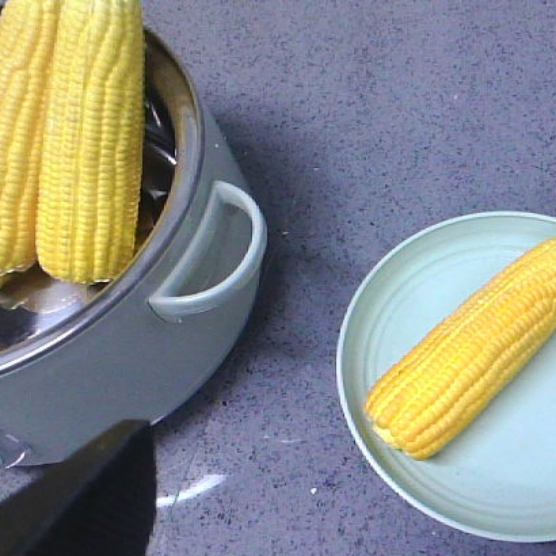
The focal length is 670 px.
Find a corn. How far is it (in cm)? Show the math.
Pixel: (431, 393)
Edge pixels: (466, 300), (526, 364)
Size in the image = sqrt((526 - 466)^2 + (364 - 300)^2) = 88 px
Actual size ≈ 4.7 cm
Depth = focal length * actual size / size in the image = 670 * 4.7 / 88 = 35.8 cm
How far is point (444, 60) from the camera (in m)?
0.52
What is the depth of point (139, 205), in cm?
39.0
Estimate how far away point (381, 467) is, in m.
0.36
